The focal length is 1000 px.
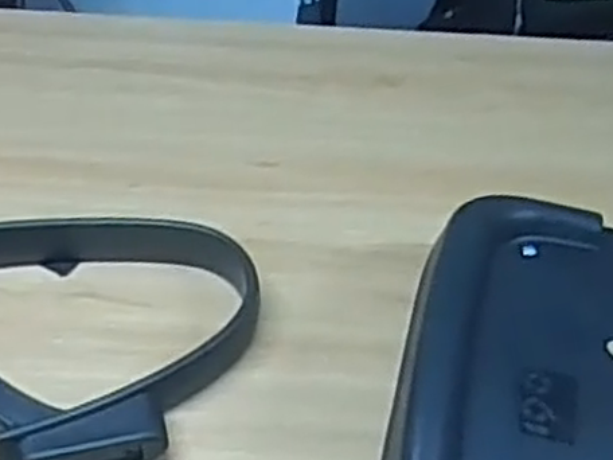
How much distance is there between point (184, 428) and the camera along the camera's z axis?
2.578 feet

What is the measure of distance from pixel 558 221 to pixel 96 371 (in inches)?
16.49

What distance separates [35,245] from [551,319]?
457 millimetres

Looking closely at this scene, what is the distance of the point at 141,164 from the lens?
3.386ft

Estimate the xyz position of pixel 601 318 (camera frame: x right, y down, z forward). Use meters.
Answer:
(0.232, 0.069, 0.801)

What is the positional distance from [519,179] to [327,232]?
21.9cm

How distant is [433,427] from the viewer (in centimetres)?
68.5

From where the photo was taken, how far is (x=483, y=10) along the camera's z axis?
1.347m

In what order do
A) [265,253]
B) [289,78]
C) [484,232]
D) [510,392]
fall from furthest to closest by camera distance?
1. [289,78]
2. [265,253]
3. [484,232]
4. [510,392]

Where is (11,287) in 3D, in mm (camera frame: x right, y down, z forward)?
(-267, 52, 892)

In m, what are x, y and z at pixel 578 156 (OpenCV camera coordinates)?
(0.286, -0.077, 1.062)

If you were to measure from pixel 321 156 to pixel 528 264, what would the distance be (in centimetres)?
29.3

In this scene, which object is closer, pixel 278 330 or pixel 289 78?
pixel 278 330

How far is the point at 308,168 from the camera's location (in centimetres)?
103.3

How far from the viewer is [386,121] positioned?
1094mm

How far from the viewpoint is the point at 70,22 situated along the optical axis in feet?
3.748

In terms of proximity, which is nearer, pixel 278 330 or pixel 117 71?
pixel 278 330

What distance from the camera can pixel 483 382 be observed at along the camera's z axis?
2.403 feet

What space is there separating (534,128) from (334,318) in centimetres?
35.8

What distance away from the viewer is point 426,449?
0.671 meters

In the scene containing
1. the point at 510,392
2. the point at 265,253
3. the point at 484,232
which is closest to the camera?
the point at 510,392

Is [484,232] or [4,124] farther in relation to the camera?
[4,124]

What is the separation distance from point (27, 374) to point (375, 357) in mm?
298
